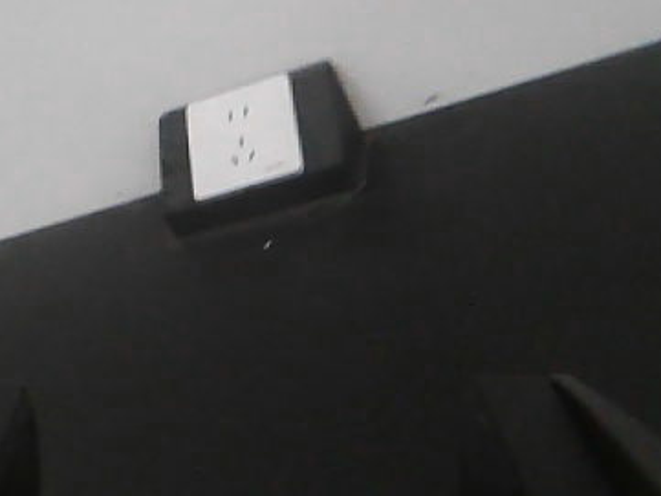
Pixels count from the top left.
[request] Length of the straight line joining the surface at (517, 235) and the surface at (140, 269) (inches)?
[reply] The distance is about 10.9 in.
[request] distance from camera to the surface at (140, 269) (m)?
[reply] Approximately 0.651 m.
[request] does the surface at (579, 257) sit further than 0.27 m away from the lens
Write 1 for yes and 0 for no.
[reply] 1
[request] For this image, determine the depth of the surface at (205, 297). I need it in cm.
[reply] Estimated at 58.9 cm.
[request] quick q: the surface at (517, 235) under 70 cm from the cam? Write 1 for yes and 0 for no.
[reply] 1
